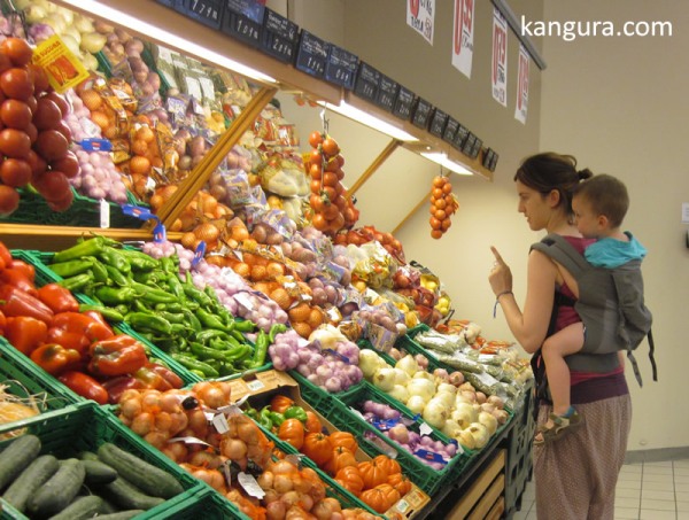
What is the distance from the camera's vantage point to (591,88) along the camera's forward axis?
7.11 meters

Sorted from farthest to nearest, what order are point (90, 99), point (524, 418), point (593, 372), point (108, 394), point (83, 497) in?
point (524, 418)
point (90, 99)
point (593, 372)
point (108, 394)
point (83, 497)

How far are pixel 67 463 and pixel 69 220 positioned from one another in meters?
1.81

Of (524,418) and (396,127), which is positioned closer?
(396,127)

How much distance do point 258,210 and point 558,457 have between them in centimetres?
254

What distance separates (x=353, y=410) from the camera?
11.0ft

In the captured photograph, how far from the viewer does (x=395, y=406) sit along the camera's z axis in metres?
3.68

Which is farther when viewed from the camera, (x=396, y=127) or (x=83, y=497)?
(x=396, y=127)

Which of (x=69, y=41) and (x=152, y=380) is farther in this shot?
(x=69, y=41)

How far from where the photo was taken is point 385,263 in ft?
17.5

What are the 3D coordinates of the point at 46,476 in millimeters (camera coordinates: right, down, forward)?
(-779, 567, 1751)

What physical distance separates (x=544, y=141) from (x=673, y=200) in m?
1.46

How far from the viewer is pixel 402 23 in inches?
303

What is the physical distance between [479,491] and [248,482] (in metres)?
1.91

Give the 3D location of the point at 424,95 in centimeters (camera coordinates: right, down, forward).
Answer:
(91, -188, 766)

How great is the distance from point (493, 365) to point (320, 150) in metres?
2.11

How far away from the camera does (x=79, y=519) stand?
5.56 ft

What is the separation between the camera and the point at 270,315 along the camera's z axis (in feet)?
12.0

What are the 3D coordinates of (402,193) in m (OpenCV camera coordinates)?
(0.68, -0.78, 7.85)

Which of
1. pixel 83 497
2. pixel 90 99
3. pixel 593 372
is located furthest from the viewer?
pixel 90 99

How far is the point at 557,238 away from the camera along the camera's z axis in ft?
9.39

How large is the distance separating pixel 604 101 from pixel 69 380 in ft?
20.9

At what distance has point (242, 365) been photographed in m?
3.24
